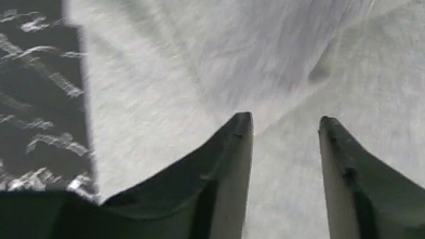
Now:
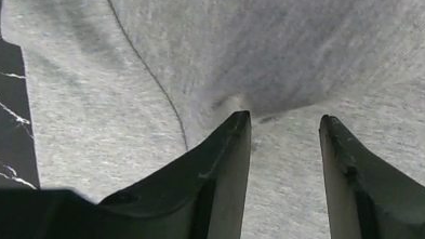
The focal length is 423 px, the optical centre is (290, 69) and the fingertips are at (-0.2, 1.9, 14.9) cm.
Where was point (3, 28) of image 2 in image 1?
[67, 10]
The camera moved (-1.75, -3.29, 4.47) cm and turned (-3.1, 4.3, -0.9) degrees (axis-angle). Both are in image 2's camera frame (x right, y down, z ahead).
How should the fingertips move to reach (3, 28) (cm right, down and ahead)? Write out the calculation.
In image 1: (67, 10)
Lens distortion: small
With the camera's turn undone = (67, 10) rotated by (3.1, -4.3, 0.9) degrees = (23, -21)
Parallax in y = -21 - 28 = -49 px
Pixels from centre = -21 - 69 = -90 px
Depth = (focal length × move down - pixels from centre × move ahead) / parallax = (423 × (-3.29) - (-90) × 4.47) / (-49) = (-1391.67 - (-402.3)) / (-49) = -989.37 / (-49) = 20.2 cm
Right of the camera ≈ -13.9 cm
Down from the camera ≈ -2.0 cm
Offset = (right, down, depth) - fingertips = (-13.9, -2.0, 20.2) - (-0.2, 1.9, 14.9) = (-13.7, -3.9, 5.3) cm
Would the fingertips close on that exact spot? no
